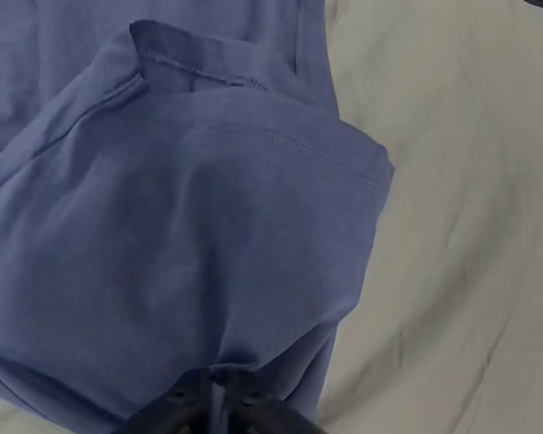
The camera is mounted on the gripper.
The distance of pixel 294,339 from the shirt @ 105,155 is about 11.2 centimetres.
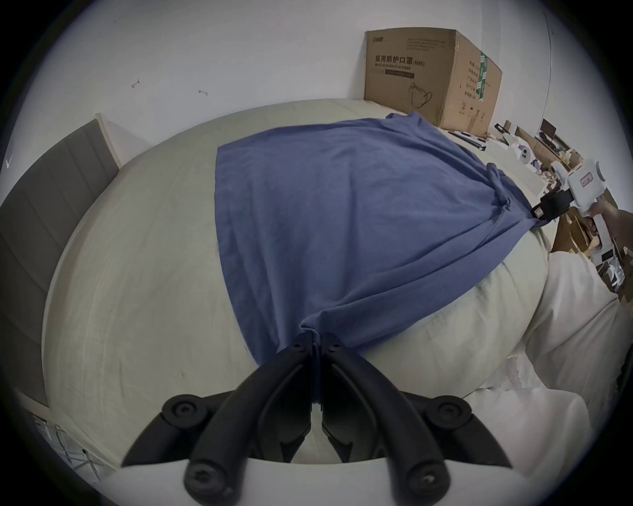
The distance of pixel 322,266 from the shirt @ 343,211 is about 7.0 centimetres.
